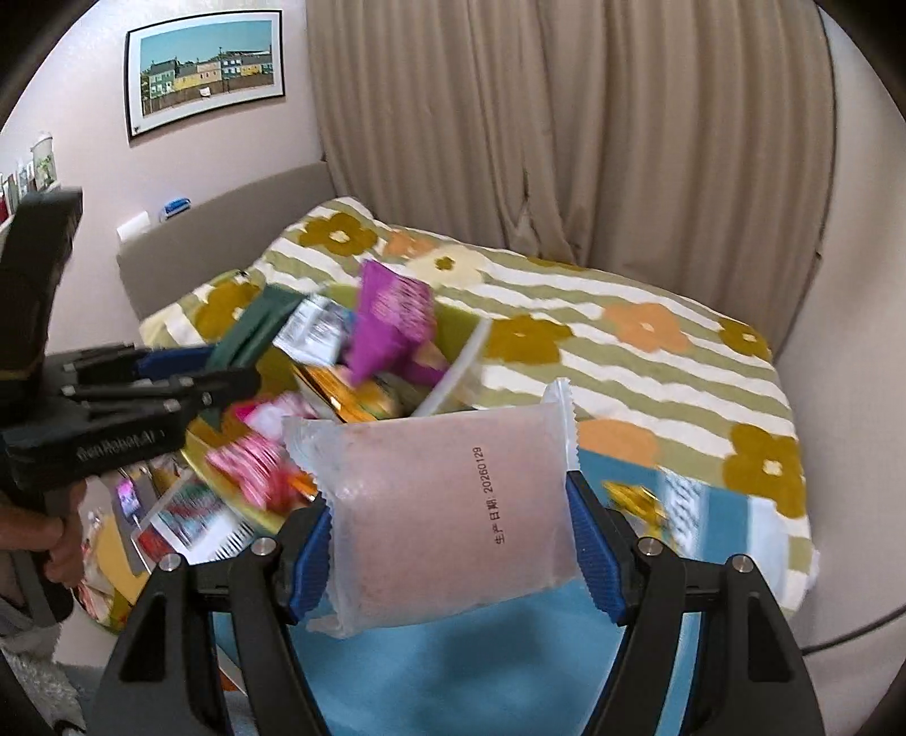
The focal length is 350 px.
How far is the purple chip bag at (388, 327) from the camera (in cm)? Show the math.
Real size ≈ 7.5 cm
Endpoints: (355, 321), (433, 336)
Size in pixels = √((433 - 355)² + (336 - 321)²) = 79 px
Distance from the camera = focal length · real size / size in pixels = 350 · 7.5 / 79 = 33.2 cm
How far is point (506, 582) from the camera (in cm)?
10.2
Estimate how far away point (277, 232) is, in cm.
123.5
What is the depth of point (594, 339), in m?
0.857
